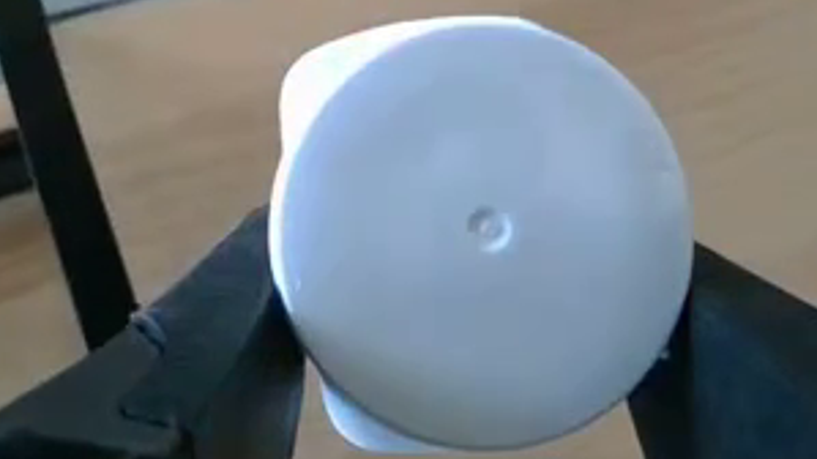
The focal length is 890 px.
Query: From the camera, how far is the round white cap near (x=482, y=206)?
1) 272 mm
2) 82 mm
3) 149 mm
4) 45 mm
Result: 2)
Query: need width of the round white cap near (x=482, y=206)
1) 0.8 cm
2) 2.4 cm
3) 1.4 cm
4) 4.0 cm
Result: 4)
